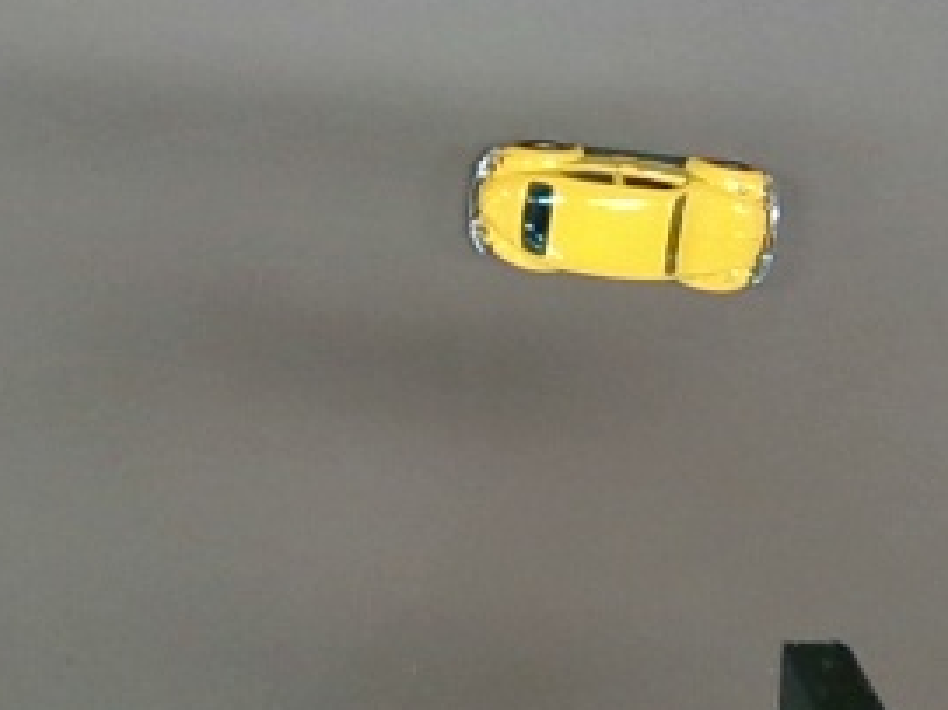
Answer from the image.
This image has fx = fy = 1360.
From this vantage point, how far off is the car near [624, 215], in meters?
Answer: About 0.480 m
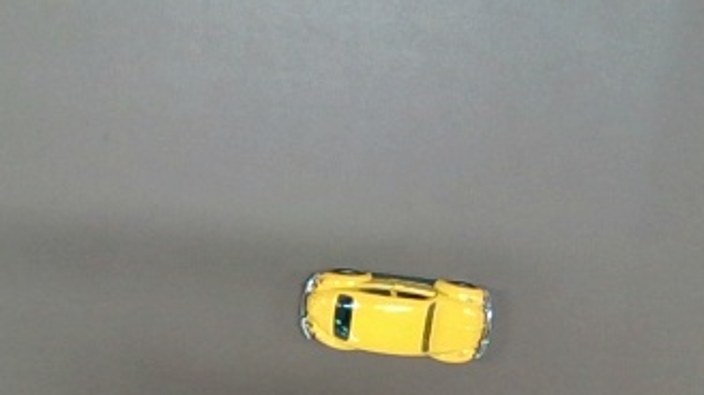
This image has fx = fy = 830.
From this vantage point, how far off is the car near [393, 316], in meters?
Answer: About 0.477 m
